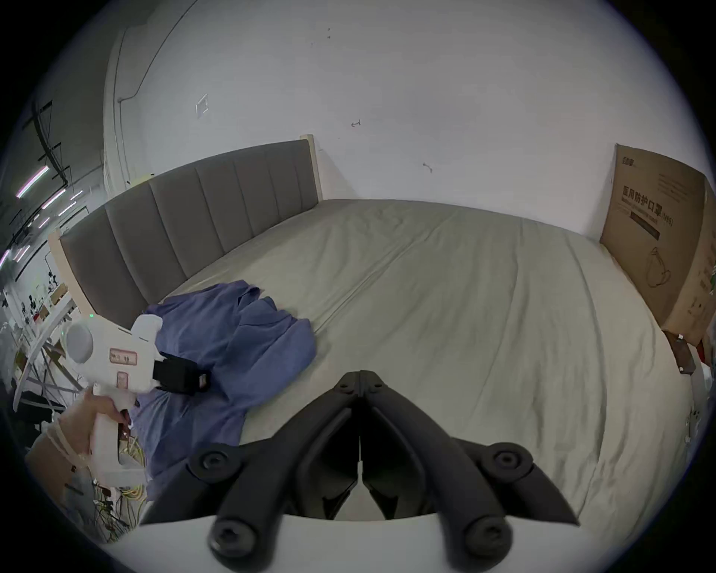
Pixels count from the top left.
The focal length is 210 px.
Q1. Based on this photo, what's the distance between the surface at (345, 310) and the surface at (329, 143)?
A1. around 0.967 meters

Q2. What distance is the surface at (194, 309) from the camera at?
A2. around 0.391 meters

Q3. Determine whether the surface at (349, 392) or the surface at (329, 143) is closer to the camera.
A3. the surface at (349, 392)

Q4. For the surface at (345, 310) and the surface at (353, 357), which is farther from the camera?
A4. the surface at (345, 310)

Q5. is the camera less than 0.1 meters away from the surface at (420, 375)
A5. no

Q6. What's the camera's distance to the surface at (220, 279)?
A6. around 0.505 meters

